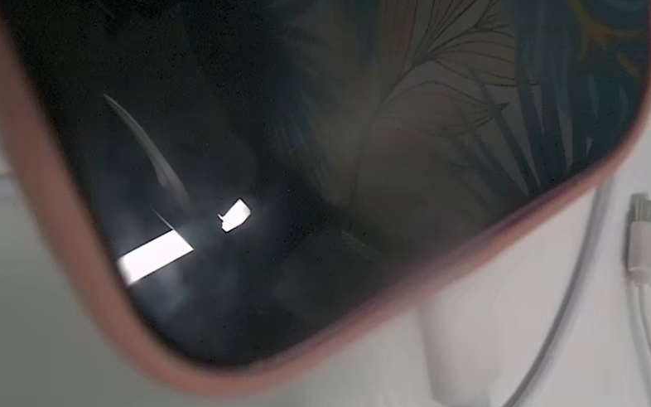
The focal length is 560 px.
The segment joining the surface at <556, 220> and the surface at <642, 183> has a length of 4 centimetres.
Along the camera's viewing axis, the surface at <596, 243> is 17 centimetres out.
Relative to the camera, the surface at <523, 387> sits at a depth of 16 centimetres.
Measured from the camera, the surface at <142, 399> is 12 centimetres away.
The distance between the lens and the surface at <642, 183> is 18 centimetres.
